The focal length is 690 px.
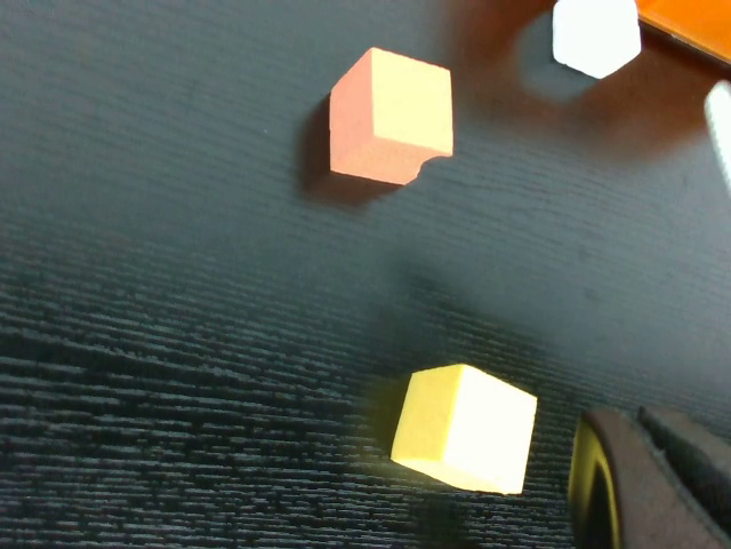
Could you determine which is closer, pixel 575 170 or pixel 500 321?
pixel 500 321

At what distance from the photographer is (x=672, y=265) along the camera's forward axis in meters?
0.381

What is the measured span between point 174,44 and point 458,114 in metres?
0.135

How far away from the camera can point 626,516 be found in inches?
3.05

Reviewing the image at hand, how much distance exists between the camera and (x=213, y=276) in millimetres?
252

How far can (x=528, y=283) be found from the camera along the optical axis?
327mm

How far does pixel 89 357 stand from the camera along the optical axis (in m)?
0.226

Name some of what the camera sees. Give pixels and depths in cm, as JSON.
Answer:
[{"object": "white cube", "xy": [595, 36], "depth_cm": 35.8}]

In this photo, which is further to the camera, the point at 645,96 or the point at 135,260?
the point at 645,96

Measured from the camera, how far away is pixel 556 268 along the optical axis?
0.339 meters

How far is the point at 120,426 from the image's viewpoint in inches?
8.87

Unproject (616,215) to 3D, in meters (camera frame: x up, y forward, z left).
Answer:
(0.036, 0.369, -0.135)

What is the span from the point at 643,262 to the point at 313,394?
20.8 centimetres

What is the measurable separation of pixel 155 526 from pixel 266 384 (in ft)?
0.194

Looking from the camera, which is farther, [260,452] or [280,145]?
[280,145]

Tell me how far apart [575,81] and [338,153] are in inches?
6.63

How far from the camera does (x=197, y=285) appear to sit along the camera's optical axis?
24.9 cm

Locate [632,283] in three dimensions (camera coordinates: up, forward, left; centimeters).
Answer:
(0.1, 36.2, -14.1)
